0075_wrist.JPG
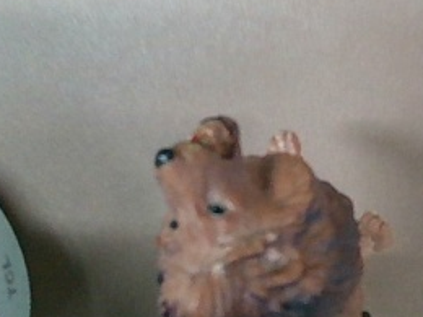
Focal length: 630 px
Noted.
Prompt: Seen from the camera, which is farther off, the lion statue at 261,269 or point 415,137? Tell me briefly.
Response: Point 415,137 is further away.

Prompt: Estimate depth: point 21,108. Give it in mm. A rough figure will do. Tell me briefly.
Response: Somewhere near 235 millimeters.

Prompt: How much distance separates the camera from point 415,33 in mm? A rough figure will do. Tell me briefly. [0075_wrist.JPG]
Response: 184 millimeters.

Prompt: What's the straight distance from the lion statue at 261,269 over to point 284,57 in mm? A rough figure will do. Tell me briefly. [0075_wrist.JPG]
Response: That's roughly 115 millimeters.

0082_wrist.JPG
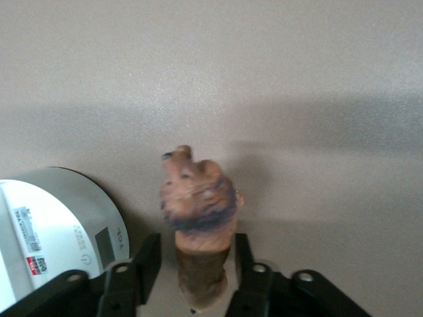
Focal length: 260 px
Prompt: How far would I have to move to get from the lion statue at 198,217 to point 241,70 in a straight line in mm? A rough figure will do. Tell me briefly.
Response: Somewhere around 95 millimeters.

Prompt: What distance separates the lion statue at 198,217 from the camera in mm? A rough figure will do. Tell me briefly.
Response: It's 103 millimeters away.

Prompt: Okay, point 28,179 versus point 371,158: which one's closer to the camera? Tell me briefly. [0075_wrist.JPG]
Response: point 371,158

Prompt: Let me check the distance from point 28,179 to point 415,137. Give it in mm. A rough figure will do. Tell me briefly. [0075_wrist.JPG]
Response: The distance is about 138 millimeters.

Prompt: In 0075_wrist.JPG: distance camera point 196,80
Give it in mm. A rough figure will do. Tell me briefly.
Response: Close to 211 millimeters.

